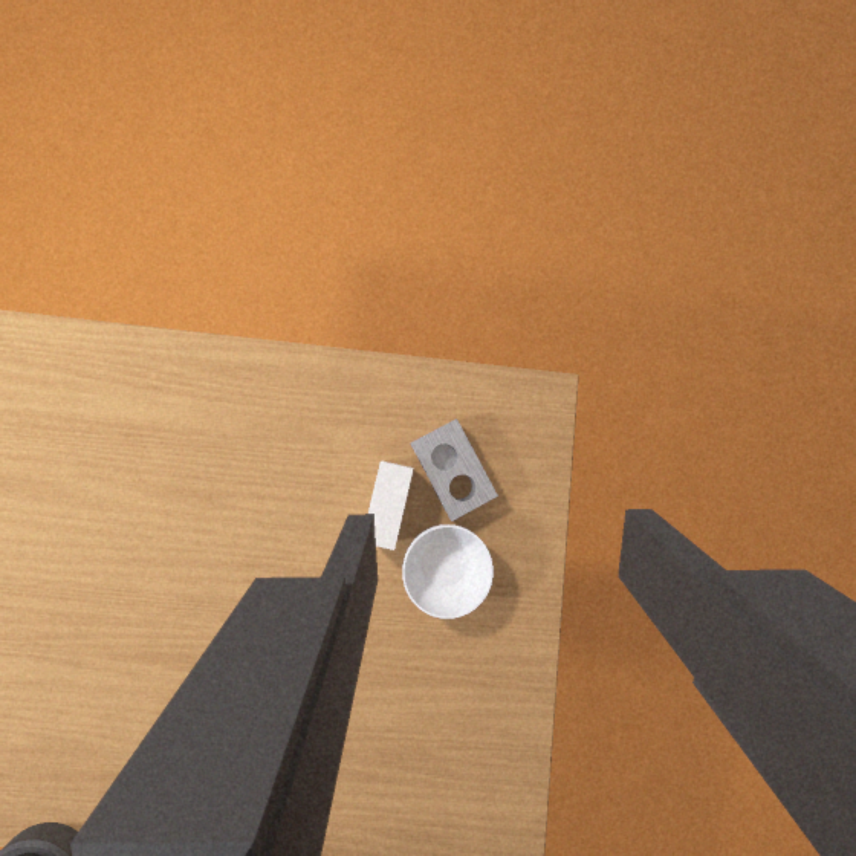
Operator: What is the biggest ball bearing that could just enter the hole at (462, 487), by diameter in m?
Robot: 0.026
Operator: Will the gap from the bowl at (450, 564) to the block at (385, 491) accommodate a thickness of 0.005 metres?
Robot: Yes.
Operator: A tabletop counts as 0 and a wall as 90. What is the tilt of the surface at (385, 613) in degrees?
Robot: 0
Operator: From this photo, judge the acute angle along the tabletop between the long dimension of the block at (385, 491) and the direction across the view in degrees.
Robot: 77
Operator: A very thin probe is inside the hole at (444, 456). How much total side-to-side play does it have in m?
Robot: 0.026
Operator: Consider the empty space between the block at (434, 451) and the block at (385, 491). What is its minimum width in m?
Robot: 0.009
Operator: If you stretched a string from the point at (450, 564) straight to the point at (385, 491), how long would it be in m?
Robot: 0.107
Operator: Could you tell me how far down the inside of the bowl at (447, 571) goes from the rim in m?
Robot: 0.033
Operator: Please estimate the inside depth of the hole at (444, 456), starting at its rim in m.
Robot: 0.017
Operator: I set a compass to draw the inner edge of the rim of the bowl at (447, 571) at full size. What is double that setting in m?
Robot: 0.082
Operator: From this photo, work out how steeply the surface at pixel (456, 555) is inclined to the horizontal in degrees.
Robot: 1
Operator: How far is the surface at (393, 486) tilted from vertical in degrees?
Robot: 90
